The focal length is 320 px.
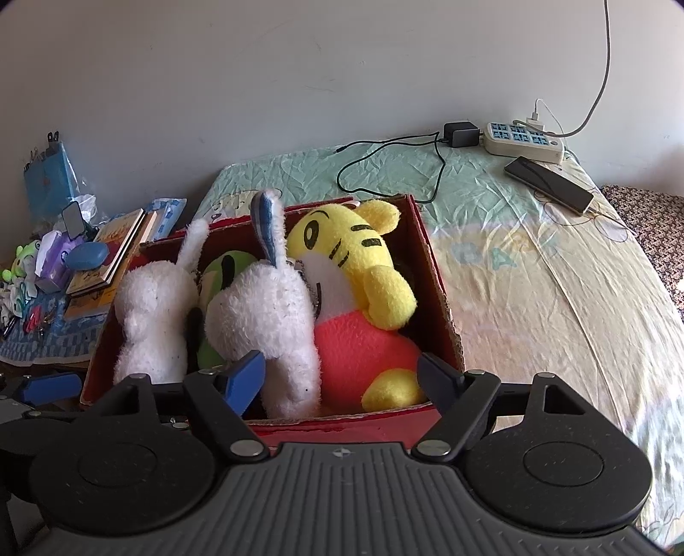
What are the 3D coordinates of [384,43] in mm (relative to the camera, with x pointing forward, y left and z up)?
(465, -75, 426)

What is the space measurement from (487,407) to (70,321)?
2.173 feet

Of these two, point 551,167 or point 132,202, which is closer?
point 551,167

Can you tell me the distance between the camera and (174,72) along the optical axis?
0.478 meters

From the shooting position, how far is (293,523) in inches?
1.47

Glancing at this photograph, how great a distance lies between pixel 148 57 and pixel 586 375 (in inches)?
34.23

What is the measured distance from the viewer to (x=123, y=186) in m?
0.666

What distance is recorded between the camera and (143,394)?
70 mm

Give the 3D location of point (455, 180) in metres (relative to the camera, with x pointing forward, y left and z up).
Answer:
(0.486, -0.185, 0.159)

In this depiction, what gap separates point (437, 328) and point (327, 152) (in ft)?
1.660

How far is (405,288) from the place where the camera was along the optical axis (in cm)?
19.4

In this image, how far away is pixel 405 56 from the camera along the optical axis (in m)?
0.483

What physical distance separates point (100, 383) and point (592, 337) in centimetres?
49.3

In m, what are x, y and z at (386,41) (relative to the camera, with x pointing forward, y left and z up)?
(0.463, -0.078, 0.429)

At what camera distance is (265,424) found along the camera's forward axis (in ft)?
0.526

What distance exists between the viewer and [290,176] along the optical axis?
0.569 m

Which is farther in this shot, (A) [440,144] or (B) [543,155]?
(A) [440,144]

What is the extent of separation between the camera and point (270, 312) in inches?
7.00

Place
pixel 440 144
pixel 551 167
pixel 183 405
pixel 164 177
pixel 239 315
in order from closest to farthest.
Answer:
pixel 183 405, pixel 239 315, pixel 551 167, pixel 440 144, pixel 164 177

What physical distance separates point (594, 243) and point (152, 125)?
0.866 m

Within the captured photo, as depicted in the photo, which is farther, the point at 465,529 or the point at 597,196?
the point at 597,196

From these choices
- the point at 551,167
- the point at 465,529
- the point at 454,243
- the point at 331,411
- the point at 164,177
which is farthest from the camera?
the point at 164,177

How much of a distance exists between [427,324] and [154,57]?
26.99 inches
